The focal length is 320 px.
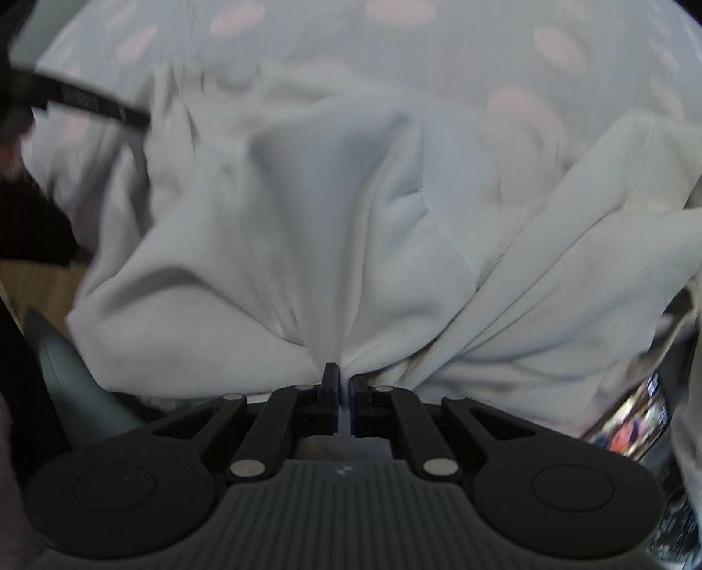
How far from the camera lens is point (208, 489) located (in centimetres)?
4.7

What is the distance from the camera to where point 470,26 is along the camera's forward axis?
228 mm

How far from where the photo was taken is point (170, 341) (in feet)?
0.452

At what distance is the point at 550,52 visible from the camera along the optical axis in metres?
0.220

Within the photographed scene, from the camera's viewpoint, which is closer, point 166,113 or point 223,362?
point 223,362

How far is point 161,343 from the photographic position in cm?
13.8

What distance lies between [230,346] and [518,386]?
140 millimetres

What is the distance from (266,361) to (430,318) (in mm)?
72

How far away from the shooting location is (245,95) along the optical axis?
233mm

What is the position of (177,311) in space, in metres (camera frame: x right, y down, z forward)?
(-0.080, 0.008, 0.140)

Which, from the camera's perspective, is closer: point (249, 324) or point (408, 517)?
point (408, 517)

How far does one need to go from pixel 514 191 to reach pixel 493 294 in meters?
0.123

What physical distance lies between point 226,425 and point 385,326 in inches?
2.90

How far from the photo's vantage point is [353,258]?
0.433 feet

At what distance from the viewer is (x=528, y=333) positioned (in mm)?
136

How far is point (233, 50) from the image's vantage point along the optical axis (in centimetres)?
24.8

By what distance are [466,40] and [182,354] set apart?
34.2 cm

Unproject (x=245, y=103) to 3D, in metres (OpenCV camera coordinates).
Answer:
(-0.078, -0.146, 0.213)

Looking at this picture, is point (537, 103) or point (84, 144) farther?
point (84, 144)

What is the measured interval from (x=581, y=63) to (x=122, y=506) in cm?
44.6

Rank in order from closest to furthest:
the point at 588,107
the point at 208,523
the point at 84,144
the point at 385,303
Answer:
the point at 208,523 < the point at 385,303 < the point at 588,107 < the point at 84,144

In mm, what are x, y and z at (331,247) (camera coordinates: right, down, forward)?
(-6, -18, 132)

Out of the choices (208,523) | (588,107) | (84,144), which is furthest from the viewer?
(84,144)
